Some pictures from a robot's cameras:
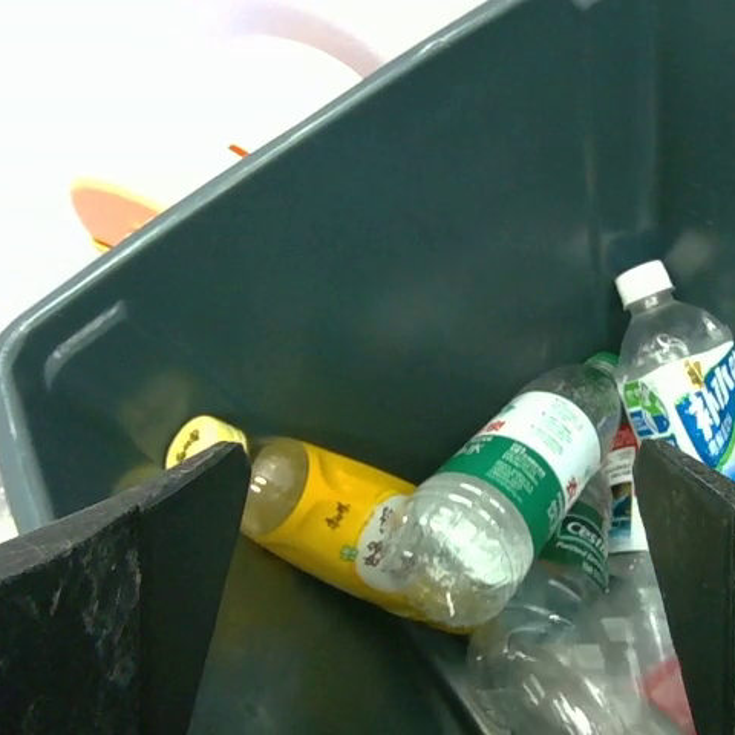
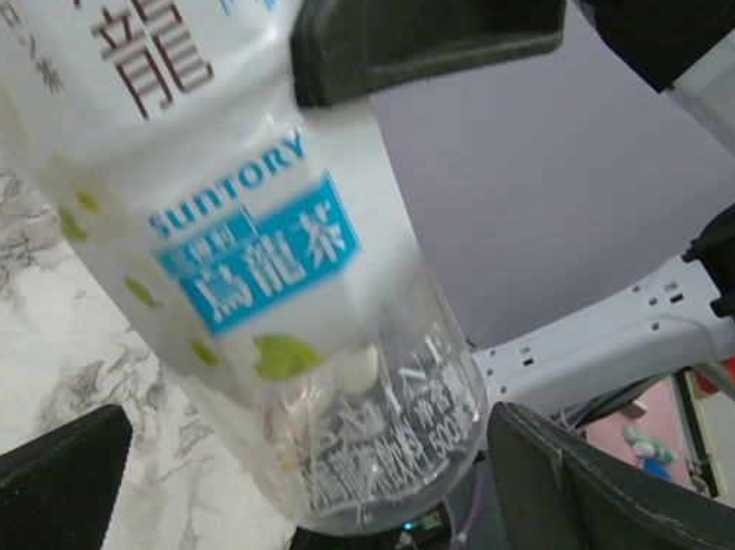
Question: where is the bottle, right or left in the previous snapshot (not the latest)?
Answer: Right.

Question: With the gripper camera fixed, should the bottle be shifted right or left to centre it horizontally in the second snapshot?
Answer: Right.

